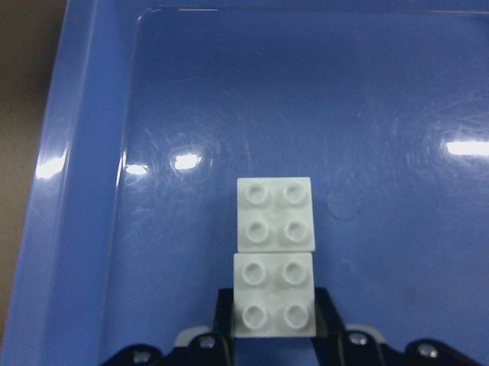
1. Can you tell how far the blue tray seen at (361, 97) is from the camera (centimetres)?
The blue tray seen at (361, 97) has a depth from the camera of 18.6 centimetres.
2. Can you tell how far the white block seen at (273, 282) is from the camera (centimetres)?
The white block seen at (273, 282) has a depth from the camera of 13.8 centimetres.
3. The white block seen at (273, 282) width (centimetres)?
In reality, the white block seen at (273, 282) is 3.1 centimetres wide.
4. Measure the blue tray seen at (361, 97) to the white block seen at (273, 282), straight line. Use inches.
The estimated distance from the white block seen at (273, 282) to the blue tray seen at (361, 97) is 4.3 inches.
